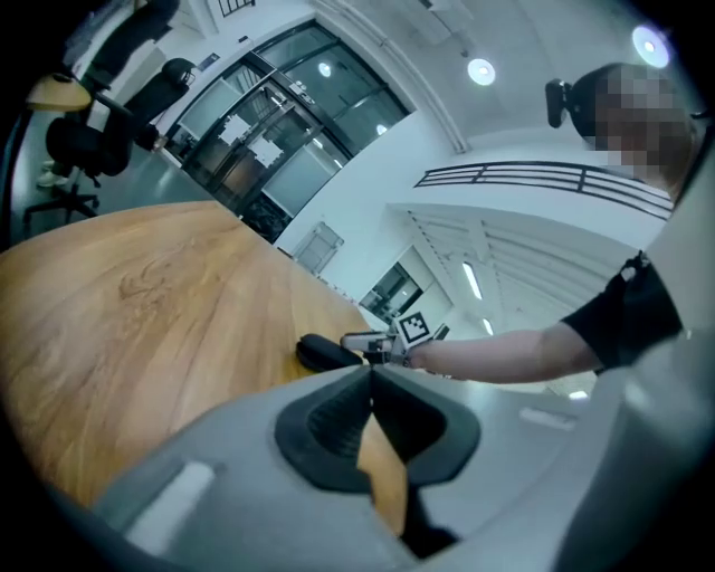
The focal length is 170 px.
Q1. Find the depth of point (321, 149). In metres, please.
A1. 2.64

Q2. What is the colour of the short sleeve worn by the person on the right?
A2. Black.

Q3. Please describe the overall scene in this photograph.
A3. The photograph is a wide-angle, tilted view of a bright indoor space with white walls, ceiling lights and a glass-panelled entrance. A wooden table occupies the left side, with office chairs beyond it, while a person on the right reaches out an arm towards a dark object on the table. The jaws of a gripper are visible in the foreground.

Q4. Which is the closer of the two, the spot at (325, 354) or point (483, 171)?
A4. spot at (325, 354)

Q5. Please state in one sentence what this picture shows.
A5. The picture shows a gripper's view of a wooden table in an office-like room, where a person is reaching towards a dark, rounded object with a device bearing a black-and-white square marker.

